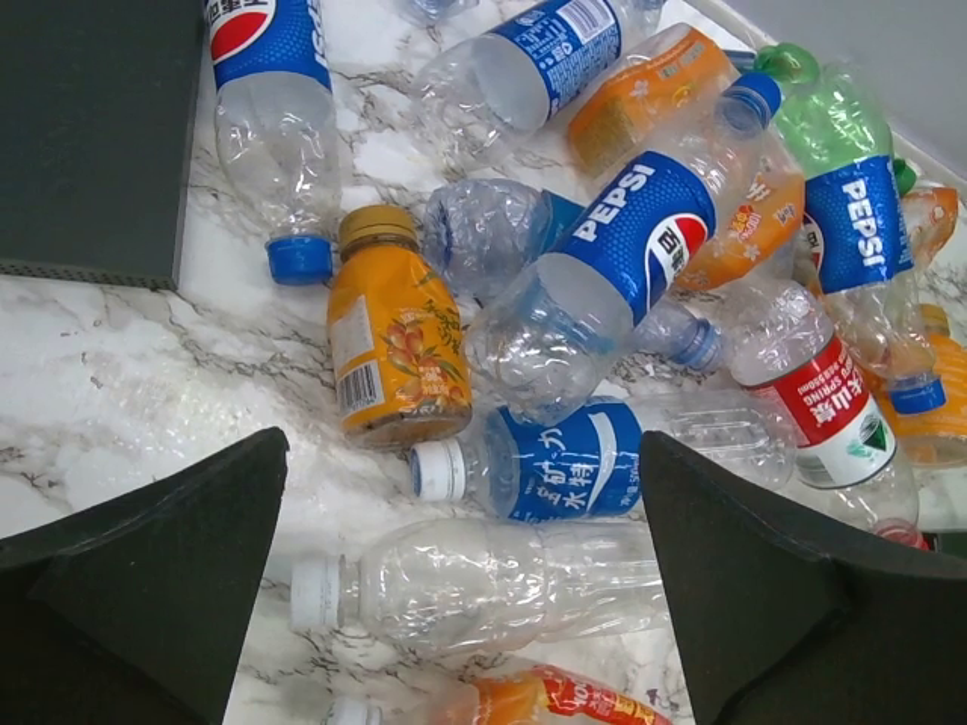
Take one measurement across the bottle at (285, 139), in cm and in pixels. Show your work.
Physical size ≈ 5.7 cm
Opposite edges: (216, 146), (335, 135)
Size in pixels = √((335 - 216)² + (146 - 135)²) = 120 px
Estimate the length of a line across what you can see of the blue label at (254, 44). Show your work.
Physical size ≈ 5.3 cm
Opposite edges: (210, 44), (324, 44)
Size in pixels = 324 - 210 = 114 px
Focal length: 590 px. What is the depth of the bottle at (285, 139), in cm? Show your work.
Depth = focal length × physical size / size in pixels = 590 × 5.7 / 120 = 28.0 cm
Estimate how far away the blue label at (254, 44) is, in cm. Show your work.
Depth = focal length × physical size / size in pixels = 590 × 5.3 / 114 = 27.4 cm
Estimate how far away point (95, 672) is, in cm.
7.8
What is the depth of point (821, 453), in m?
0.357
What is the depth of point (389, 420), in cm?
25.8
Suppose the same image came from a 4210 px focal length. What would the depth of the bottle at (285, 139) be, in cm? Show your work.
Depth = focal length × physical size / size in pixels = 4210 × 5.7 / 120 = 200.0 cm
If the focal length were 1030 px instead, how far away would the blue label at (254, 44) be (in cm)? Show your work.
Depth = focal length × physical size / size in pixels = 1030 × 5.3 / 114 = 47.9 cm
